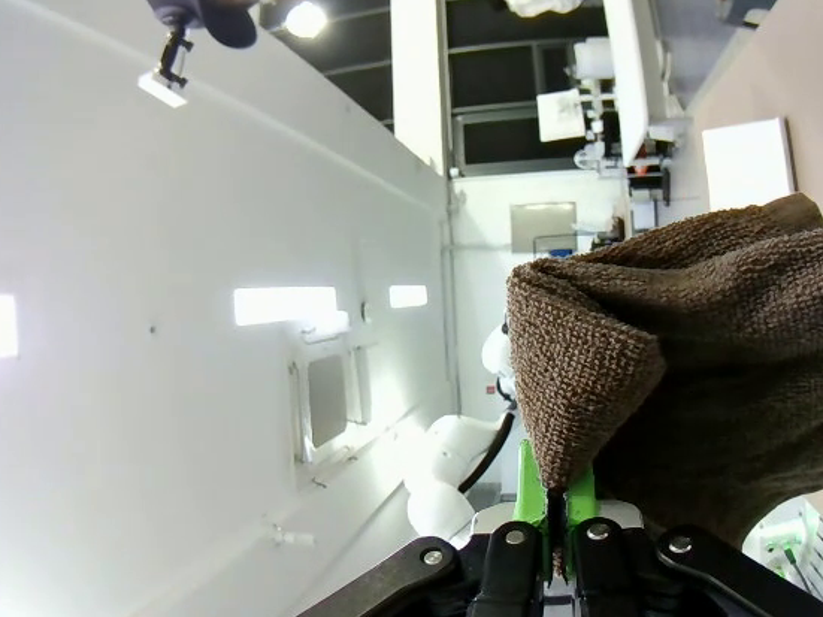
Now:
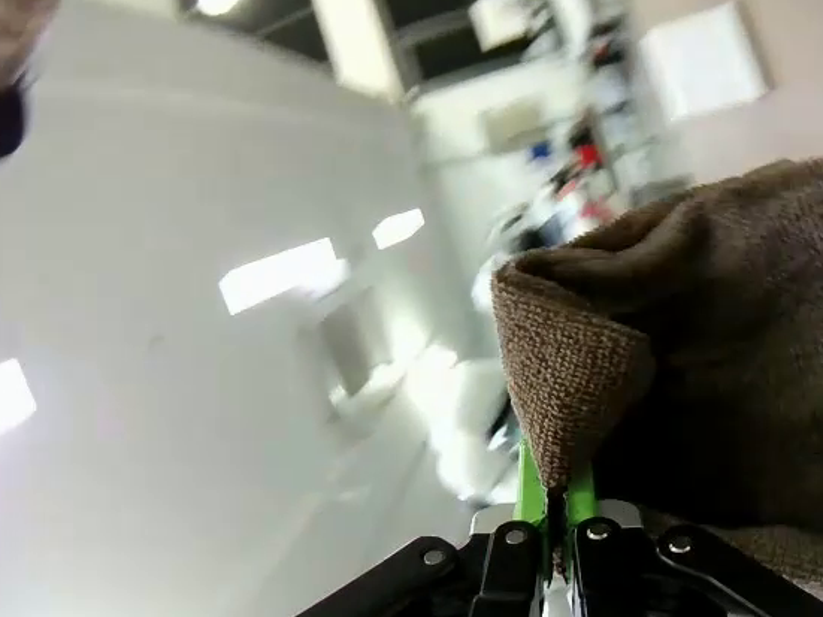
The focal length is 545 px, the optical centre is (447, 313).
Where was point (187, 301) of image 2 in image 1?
[192, 301]
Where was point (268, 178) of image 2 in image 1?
[299, 211]
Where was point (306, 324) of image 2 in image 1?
[296, 362]
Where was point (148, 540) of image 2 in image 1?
[89, 513]
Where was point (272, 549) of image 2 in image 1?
[205, 563]
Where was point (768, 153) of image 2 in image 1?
hidden
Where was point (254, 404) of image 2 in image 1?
[227, 420]
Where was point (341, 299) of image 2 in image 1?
[333, 349]
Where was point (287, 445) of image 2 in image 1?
[247, 470]
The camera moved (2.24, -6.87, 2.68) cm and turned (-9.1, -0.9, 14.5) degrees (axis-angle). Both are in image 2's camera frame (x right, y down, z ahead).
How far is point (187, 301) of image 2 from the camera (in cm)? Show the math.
Same point in image 1: (192, 301)
Lens distortion: too large to triangulate
Depth by eye ≈ 206.6 cm
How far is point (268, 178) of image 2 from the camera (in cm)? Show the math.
Same point in image 1: (299, 211)
Lens distortion: too large to triangulate
Depth by eye ≈ 290.6 cm
